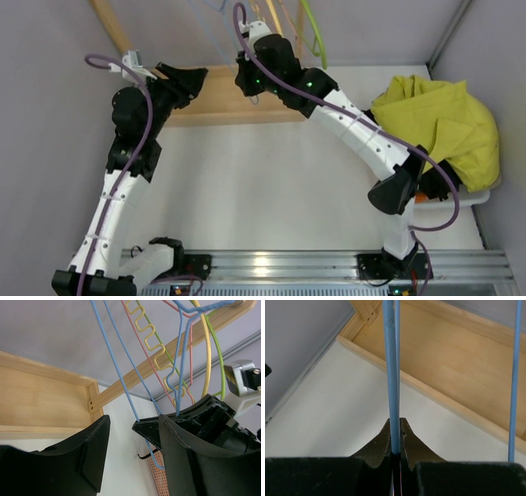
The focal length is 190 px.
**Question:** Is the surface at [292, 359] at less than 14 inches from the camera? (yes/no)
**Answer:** no

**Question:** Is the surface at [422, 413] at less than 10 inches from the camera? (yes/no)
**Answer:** no

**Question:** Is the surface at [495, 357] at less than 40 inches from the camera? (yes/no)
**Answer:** yes

